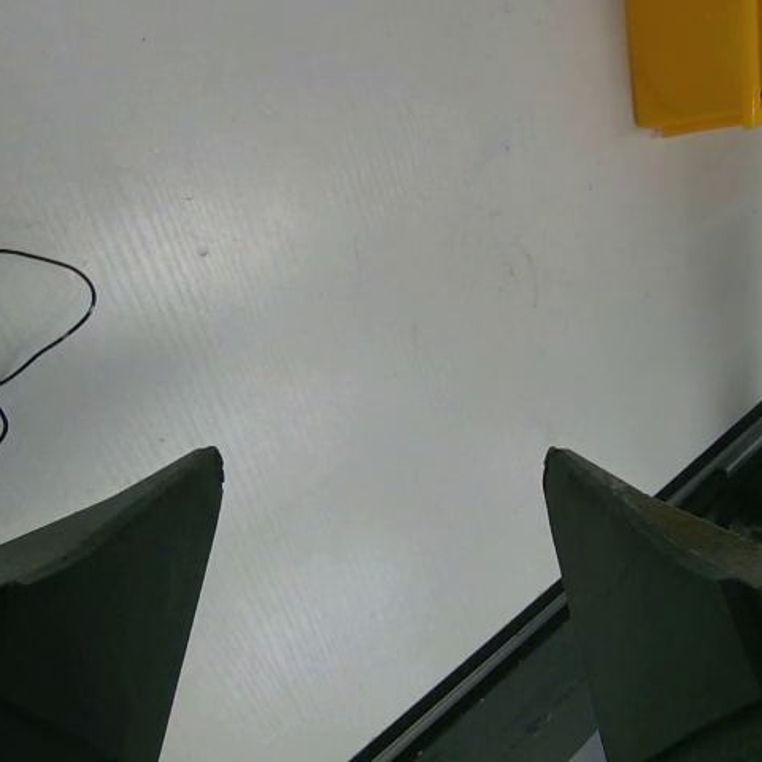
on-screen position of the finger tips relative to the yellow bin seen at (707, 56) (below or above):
below
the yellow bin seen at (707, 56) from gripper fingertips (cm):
34.5
